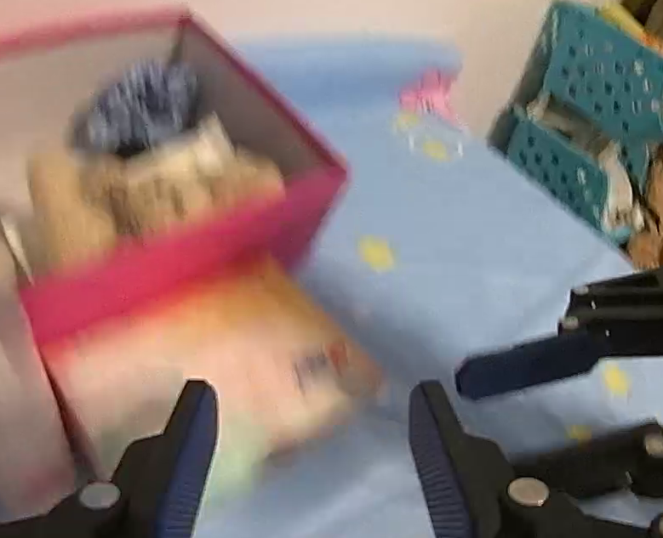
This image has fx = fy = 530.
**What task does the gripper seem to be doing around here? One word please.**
Tidying

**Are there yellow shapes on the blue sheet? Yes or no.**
Yes, there are.

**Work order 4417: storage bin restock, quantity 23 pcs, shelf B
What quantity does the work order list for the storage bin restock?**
23 pcs

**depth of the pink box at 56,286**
around 16.4cm

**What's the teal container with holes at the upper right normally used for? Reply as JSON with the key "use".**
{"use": "storing and organizing small items"}

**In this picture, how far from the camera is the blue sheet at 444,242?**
around 39.5cm

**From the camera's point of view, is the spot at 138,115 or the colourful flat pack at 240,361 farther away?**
the spot at 138,115

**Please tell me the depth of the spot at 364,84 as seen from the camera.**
around 50.9cm

